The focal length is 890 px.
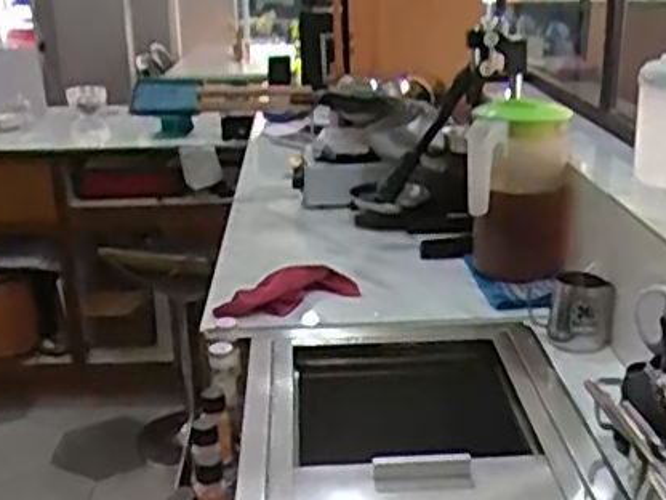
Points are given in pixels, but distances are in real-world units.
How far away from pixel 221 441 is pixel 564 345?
0.537 m

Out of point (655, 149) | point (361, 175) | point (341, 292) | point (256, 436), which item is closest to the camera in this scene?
point (256, 436)

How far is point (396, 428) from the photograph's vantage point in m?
1.358

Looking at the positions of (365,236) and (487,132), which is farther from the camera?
(365,236)

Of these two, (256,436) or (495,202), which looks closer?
(256,436)

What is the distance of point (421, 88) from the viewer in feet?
8.274

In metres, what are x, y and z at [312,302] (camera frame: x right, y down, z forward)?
(-0.035, 0.090, 1.547)

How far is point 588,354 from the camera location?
4.359ft

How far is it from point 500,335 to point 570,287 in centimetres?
13.0

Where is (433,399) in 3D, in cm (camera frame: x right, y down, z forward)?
(15.3, 22.9, 136.3)

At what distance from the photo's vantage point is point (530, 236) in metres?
1.688

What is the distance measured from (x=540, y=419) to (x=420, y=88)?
4.581ft

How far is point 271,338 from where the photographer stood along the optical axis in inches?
53.91

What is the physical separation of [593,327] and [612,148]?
0.726 m

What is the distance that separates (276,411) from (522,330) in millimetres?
439

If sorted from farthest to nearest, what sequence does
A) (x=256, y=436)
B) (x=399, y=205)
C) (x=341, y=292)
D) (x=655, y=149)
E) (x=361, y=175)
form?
(x=361, y=175), (x=399, y=205), (x=341, y=292), (x=655, y=149), (x=256, y=436)

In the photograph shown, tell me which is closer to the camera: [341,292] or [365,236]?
[341,292]

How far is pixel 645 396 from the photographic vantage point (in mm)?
798

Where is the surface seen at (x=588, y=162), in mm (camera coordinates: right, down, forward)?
(559, -191, 1951)

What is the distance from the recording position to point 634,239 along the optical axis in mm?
1361

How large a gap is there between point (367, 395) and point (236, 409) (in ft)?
0.788

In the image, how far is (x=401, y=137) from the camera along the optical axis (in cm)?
213.5

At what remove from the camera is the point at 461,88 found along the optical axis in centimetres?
196.1
